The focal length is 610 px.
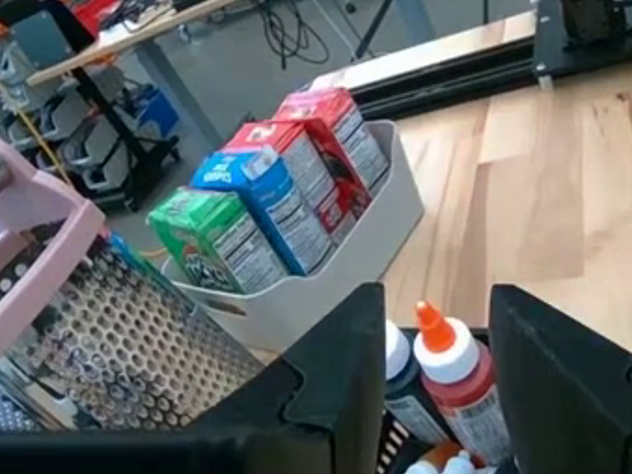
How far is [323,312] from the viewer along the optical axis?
17.21 inches

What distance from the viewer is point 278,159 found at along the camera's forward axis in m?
0.433

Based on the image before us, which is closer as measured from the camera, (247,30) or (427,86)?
(427,86)

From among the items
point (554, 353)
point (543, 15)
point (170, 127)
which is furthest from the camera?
point (170, 127)

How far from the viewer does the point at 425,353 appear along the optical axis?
274 millimetres

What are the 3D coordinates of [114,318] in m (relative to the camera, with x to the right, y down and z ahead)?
(-0.110, 0.044, 0.349)

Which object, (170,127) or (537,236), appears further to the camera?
(170,127)

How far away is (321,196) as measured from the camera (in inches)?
19.05

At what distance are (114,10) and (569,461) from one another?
279.4 cm

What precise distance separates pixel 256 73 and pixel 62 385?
352.6cm

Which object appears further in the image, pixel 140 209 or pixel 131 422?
pixel 140 209

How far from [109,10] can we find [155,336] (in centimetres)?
259.1

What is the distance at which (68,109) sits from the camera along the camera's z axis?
116.09 inches

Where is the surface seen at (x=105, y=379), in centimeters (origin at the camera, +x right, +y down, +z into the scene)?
(-11.1, 7.5, 33.9)

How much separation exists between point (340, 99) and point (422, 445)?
264mm

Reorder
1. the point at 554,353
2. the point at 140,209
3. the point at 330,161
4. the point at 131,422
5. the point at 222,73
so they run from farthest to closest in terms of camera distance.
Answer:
1. the point at 222,73
2. the point at 140,209
3. the point at 330,161
4. the point at 131,422
5. the point at 554,353

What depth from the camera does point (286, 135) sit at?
465 millimetres

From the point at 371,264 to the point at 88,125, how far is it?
2860 mm

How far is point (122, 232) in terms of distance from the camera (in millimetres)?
3049

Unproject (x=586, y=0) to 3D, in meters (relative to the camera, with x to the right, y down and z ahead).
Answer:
(0.248, -0.217, 0.520)

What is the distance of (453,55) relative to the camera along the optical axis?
0.706 metres

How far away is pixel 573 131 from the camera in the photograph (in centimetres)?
50.2

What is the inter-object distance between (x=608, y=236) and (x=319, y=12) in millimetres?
3430
